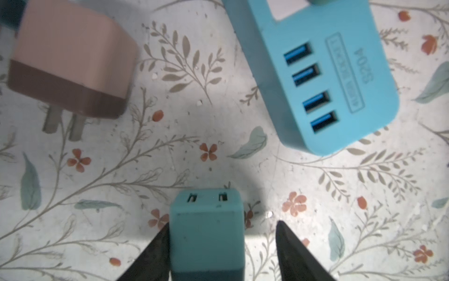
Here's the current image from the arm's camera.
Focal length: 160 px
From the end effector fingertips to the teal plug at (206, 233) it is 1.9 centimetres.
